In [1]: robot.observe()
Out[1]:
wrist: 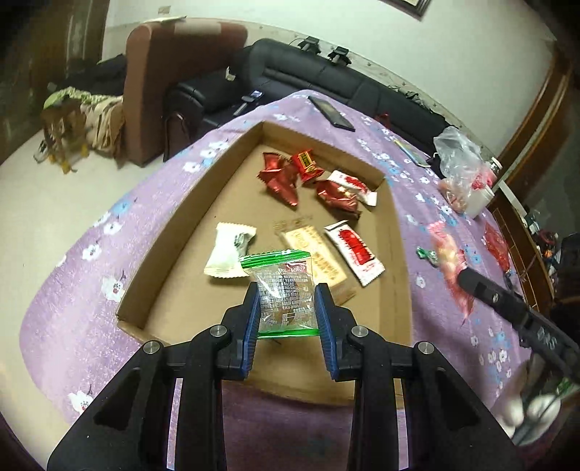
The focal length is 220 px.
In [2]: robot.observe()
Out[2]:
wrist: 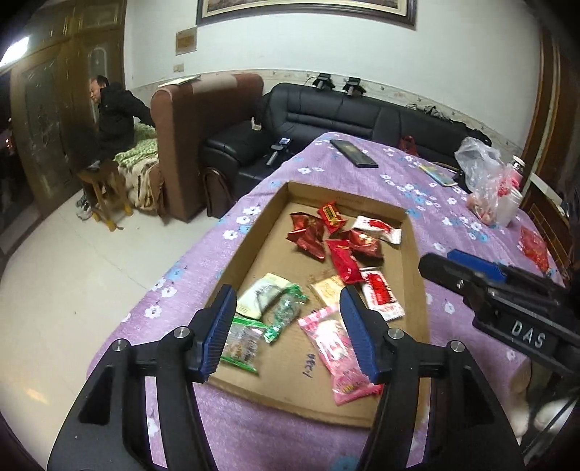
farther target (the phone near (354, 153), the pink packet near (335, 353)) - the phone
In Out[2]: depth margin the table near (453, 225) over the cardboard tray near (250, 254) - 10 centimeters
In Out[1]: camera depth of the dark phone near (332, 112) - 51 centimeters
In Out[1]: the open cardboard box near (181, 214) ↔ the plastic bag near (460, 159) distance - 67 centimeters
